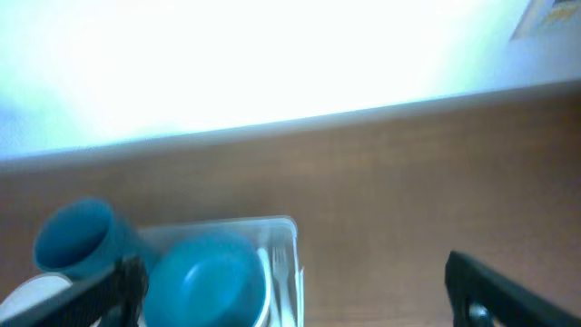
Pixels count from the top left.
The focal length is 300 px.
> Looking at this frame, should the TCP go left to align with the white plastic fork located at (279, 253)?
Yes.
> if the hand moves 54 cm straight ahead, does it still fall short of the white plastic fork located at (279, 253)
No.
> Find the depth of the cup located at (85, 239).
38.6 cm.
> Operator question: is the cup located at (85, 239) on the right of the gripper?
No.
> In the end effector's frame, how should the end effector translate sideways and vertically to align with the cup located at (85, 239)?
Left: 26.9 cm and down: 18.2 cm.
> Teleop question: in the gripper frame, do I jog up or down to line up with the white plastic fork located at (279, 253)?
Down.
